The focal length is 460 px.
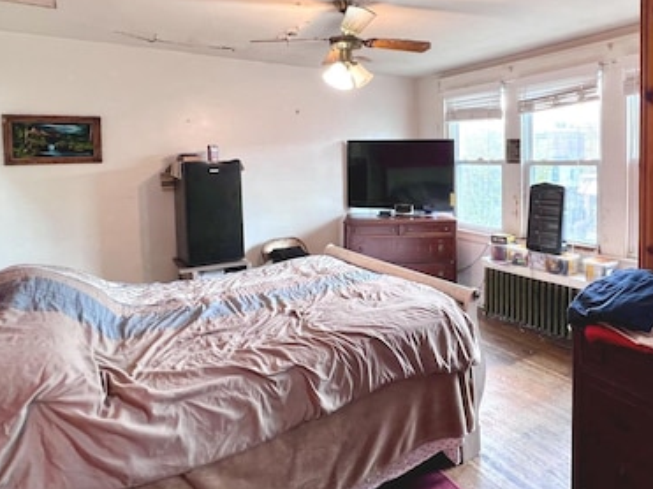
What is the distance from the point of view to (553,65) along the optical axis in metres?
3.41

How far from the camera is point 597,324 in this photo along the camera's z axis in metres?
1.51

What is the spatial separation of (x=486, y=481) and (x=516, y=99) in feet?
10.0

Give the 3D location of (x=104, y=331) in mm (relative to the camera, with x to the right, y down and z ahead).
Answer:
(-881, 333, 2160)

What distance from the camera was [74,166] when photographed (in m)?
3.83

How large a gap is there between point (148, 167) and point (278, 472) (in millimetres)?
2944

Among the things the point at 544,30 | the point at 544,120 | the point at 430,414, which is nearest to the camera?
the point at 430,414

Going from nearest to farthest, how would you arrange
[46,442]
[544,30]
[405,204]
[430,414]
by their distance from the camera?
[46,442], [430,414], [544,30], [405,204]

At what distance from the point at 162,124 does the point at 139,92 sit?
29 cm

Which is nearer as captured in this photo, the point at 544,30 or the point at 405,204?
the point at 544,30

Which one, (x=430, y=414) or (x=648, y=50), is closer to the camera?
(x=648, y=50)

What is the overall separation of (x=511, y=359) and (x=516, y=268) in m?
0.80

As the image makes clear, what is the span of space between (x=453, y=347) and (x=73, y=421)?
1.40 meters

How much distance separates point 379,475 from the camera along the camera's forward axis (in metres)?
2.03

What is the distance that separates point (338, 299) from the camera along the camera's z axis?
7.93ft

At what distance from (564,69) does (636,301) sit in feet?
8.57

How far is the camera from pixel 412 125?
508 cm

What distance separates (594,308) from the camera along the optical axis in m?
1.51

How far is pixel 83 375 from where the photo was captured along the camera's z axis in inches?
64.8

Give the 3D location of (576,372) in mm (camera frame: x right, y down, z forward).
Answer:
(912, 457, 1617)

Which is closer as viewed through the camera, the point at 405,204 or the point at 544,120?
the point at 544,120

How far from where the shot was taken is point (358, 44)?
264 cm

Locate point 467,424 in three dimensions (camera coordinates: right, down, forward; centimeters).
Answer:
(66, 81, 216)
